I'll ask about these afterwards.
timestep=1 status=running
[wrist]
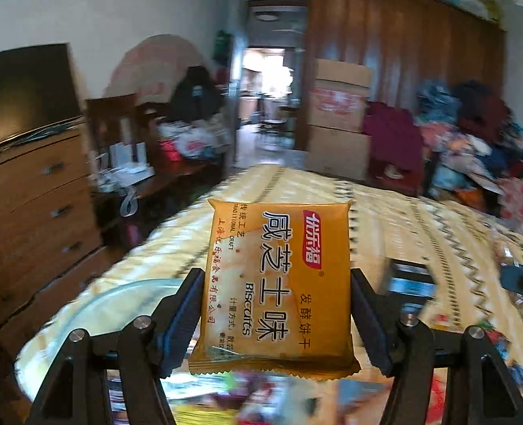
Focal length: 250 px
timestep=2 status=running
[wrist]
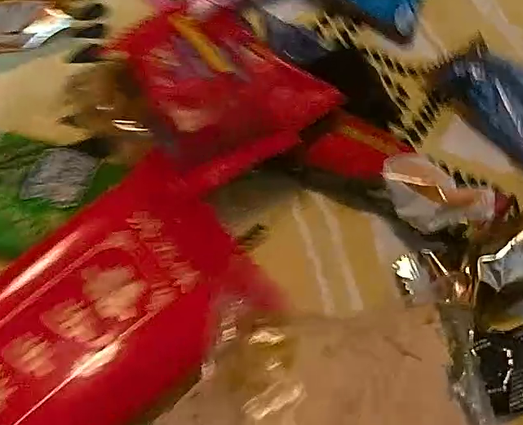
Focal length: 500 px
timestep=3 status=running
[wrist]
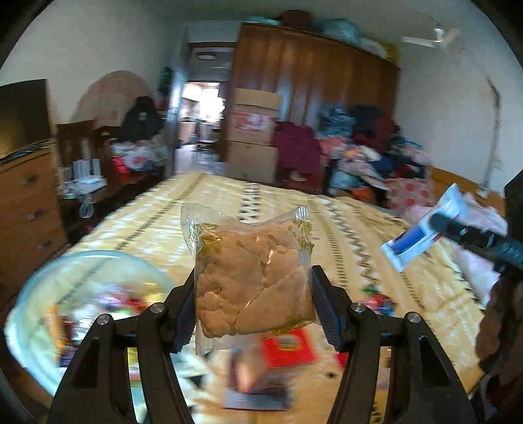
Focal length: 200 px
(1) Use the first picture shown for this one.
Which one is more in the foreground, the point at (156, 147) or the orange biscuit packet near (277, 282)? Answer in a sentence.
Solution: The orange biscuit packet near (277, 282) is nearer.
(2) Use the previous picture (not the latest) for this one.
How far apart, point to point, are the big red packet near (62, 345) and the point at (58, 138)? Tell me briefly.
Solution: Roughly 8.5 cm in a straight line.
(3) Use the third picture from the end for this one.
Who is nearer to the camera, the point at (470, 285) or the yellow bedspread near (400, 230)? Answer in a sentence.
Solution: Pretty sure it's the point at (470, 285).
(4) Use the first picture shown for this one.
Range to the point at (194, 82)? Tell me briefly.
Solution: 182.6 cm or so.
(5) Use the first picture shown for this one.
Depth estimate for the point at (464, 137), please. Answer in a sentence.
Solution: It's about 124.5 cm away.
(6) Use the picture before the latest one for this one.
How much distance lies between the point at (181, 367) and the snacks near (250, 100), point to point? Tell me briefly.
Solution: Roughly 8.9 cm.
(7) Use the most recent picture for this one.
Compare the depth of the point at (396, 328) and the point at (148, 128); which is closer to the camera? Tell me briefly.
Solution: Closer: the point at (396, 328)
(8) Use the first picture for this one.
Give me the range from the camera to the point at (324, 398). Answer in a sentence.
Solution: I'd estimate 31.8 cm.
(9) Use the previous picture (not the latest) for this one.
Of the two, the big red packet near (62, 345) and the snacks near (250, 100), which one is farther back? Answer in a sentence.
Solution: I think the snacks.
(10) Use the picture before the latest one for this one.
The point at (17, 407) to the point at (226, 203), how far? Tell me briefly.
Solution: Best guess: 9.2 cm.
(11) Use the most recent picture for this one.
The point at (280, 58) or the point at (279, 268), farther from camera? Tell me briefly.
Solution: Farther: the point at (280, 58)
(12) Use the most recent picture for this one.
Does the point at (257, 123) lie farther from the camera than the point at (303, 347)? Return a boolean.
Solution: True
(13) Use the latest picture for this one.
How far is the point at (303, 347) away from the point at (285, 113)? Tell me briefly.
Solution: ~210.5 cm
